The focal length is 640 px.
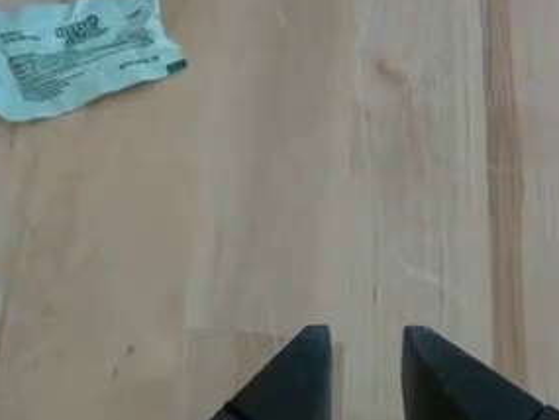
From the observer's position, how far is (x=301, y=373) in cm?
8.4

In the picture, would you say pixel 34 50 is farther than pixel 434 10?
No

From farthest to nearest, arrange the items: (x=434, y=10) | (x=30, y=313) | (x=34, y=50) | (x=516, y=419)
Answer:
(x=434, y=10), (x=34, y=50), (x=30, y=313), (x=516, y=419)

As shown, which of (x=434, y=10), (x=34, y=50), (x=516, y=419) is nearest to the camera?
(x=516, y=419)

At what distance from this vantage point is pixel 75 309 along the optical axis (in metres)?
0.165

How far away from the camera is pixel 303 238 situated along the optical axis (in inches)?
7.08

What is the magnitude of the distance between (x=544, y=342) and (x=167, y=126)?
0.409ft

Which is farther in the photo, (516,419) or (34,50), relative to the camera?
(34,50)

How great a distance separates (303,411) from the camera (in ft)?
0.240

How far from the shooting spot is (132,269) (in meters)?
0.170

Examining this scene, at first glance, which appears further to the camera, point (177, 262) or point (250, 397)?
point (177, 262)

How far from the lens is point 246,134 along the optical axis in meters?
0.189

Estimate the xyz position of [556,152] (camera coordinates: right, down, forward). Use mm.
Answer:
(89, -19, 202)

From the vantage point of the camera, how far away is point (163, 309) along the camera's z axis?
0.551 ft

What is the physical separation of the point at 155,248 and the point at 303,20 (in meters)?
0.087

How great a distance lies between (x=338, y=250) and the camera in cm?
18.0

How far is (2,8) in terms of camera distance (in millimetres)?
193

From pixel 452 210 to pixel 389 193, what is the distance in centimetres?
2.0

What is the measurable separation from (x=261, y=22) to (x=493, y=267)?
10.3 cm

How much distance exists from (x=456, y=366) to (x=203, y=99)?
12.5 cm

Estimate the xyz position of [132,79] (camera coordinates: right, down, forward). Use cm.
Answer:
(-4.1, -3.7, 18.7)

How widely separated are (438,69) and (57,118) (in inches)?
4.59

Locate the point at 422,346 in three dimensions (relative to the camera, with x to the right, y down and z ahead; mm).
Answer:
(22, 21, 98)
